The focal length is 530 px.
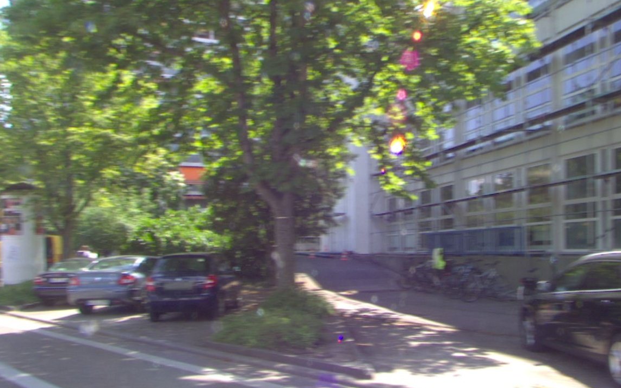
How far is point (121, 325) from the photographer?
38.2 feet

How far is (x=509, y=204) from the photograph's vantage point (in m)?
22.1

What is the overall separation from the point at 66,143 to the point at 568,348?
17.3 m

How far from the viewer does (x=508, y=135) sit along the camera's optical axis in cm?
1860

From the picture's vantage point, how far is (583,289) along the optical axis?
6.51 m

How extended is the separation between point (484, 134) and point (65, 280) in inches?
594

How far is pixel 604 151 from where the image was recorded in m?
14.8

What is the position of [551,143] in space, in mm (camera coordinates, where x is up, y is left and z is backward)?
(1567, -7662, -16639)

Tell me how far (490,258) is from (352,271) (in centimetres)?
720

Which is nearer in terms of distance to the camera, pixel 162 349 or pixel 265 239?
pixel 162 349

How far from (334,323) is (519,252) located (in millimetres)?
9576

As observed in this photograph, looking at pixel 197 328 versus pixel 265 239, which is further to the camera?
pixel 265 239

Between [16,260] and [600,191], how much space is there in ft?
72.1

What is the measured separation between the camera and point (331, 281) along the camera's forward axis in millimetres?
20765

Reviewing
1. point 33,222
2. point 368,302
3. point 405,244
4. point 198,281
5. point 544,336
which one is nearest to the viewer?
point 544,336

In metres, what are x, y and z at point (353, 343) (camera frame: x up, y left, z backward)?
(-2.24, -0.67, -8.16)

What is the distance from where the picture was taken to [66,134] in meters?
19.0

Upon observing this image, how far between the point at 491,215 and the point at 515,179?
183cm

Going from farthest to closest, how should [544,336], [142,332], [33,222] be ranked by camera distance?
[33,222], [142,332], [544,336]

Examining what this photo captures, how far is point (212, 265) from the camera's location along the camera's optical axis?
12147 millimetres

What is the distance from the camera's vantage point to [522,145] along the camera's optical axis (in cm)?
1802

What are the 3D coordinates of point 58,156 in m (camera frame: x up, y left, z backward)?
(1.21, 8.88, -20.03)

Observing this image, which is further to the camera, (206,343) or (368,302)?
(368,302)
